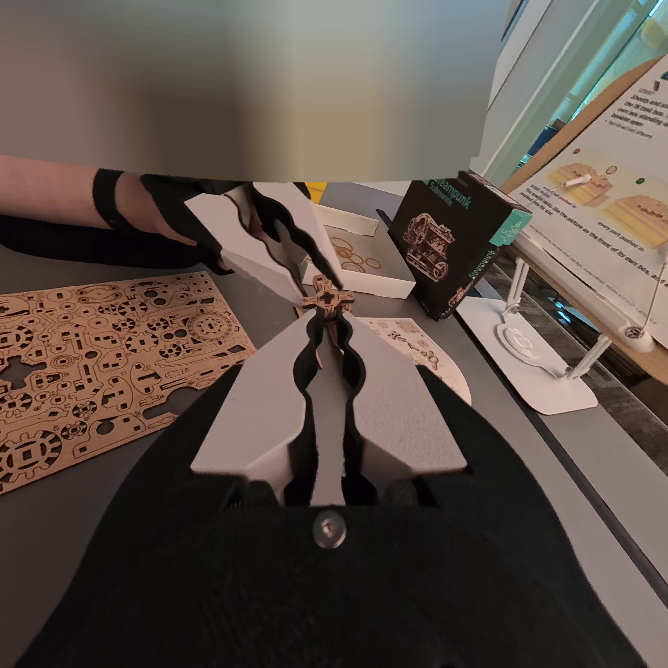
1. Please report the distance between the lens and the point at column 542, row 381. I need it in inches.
approximately 15.9 inches
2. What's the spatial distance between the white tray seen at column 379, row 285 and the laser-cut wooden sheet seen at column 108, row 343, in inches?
approximately 12.3 inches
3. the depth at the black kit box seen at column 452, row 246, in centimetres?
approximately 37.7 centimetres
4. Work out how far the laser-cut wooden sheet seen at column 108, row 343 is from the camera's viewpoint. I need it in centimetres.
approximately 23.0 centimetres
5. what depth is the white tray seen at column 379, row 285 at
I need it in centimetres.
approximately 40.2 centimetres
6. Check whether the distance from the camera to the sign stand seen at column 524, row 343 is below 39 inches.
yes
